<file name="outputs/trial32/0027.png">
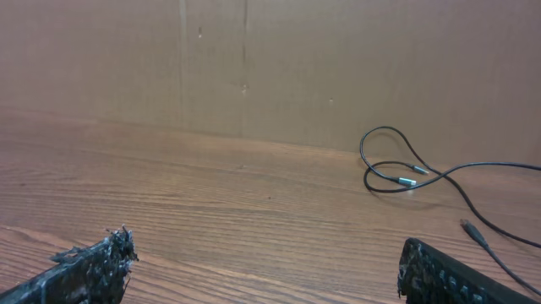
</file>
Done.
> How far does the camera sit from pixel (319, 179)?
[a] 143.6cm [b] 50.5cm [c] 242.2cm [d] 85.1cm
b
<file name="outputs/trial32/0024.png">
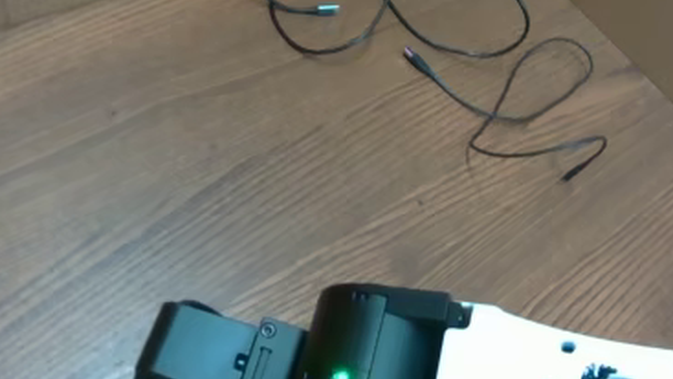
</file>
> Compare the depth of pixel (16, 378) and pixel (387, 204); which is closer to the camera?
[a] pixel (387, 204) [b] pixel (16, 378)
b
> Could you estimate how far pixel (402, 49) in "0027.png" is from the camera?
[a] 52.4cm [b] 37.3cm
a
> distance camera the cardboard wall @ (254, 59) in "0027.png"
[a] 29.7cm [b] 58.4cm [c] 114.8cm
b
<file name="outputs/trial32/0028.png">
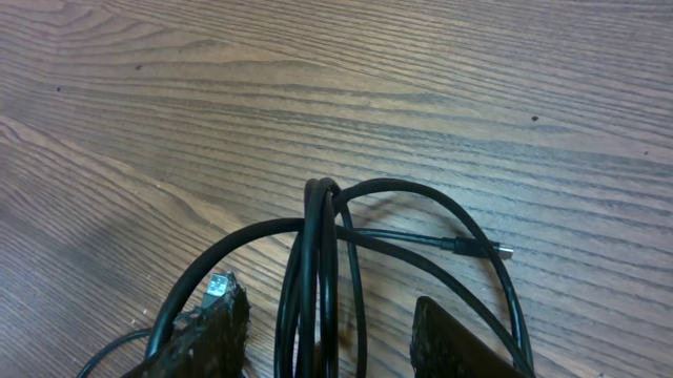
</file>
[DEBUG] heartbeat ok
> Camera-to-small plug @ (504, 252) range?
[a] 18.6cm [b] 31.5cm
a
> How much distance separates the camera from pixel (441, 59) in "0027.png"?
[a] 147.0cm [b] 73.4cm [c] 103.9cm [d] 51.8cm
d
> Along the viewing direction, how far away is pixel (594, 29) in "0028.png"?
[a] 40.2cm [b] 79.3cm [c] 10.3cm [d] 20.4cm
d
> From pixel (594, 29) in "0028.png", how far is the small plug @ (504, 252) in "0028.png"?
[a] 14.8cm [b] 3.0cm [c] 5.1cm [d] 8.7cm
a
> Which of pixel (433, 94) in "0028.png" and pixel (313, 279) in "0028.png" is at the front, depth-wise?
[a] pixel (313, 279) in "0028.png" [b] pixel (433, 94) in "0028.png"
a
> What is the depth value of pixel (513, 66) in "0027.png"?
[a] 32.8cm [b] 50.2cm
b
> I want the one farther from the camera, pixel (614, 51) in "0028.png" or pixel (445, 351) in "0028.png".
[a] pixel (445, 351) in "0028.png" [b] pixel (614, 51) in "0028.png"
b
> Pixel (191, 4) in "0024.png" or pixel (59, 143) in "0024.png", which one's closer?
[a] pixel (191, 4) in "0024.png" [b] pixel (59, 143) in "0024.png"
b
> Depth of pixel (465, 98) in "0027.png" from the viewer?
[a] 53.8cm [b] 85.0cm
a
